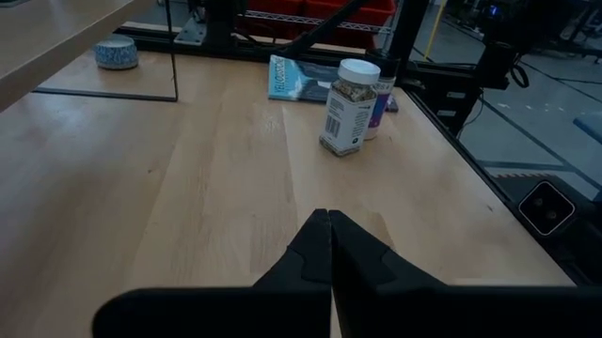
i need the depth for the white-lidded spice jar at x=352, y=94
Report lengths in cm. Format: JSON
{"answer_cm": 33.2}

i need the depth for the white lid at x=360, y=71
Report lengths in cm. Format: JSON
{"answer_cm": 32.0}

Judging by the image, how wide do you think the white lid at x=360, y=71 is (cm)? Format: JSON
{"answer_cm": 4.2}

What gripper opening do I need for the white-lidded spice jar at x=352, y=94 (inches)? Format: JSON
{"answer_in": 2.1}

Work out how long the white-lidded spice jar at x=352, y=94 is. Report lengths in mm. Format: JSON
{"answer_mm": 111}

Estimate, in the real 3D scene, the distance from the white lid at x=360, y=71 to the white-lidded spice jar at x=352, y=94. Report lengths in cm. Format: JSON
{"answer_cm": 2.5}

